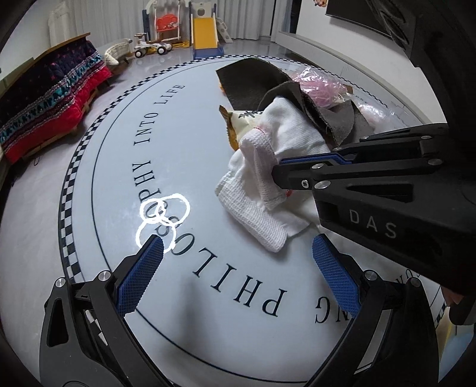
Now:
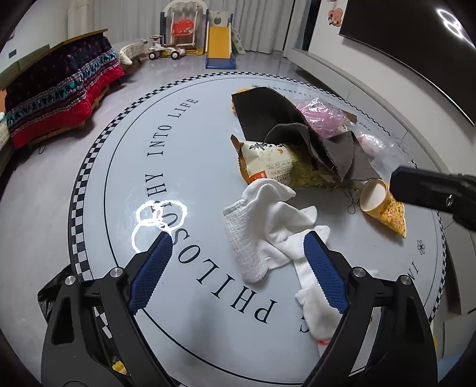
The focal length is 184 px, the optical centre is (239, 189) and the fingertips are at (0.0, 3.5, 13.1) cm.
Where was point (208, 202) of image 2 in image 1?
[201, 185]
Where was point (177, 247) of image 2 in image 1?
[169, 238]
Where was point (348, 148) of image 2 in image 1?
[347, 116]
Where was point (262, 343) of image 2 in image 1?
[273, 339]
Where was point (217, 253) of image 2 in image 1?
[213, 241]
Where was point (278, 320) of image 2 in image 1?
[290, 311]
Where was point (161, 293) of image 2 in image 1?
[155, 290]
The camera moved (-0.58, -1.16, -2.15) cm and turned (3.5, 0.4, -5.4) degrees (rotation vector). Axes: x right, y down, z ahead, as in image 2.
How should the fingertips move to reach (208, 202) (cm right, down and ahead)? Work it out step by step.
In image 1: (201, 185)
Lens distortion: small
Without the rotation = (201, 185) rotated by (-3.5, -0.4, 5.4) degrees = (200, 193)
Shift in y = 193 - 202 = -9 px, too small to triangulate
Estimated depth: about 20.8 cm
Right of the camera = (x - centre x) * depth / focal length = (208 - 239) * 20.8 / 184 = -3.5 cm
Down from the camera = (y - centre y) * depth / focal length = (202 - 189) * 20.8 / 184 = 1.5 cm
Offset = (right, down, depth) - fingertips = (-3.5, 1.5, 20.8) - (0.0, 3.5, 13.1) = (-3.5, -2.0, 7.7) cm
Between the fingers? no
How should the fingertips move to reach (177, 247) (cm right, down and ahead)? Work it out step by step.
In image 1: (169, 238)
Lens distortion: small
Without the rotation = (169, 238) rotated by (-3.5, -0.4, 5.4) degrees = (161, 243)
Shift in x = 161 - 177 = -16 px
Pixels from centre = 161 - 239 = -78 px
Depth = (focal length * move right - pixels from centre * move ahead) / shift = (184 * (-0.58) - (-78) * (-2.15)) / (-16) = (-106.72 - 167.7) / (-16) = -274.42 / (-16) = 17.2 cm
Right of the camera: about -6.2 cm
Down from the camera: about 5.8 cm
Offset = (right, down, depth) - fingertips = (-6.2, 5.8, 17.2) - (0.0, 3.5, 13.1) = (-6.2, 2.3, 4.1) cm
Between the fingers? no
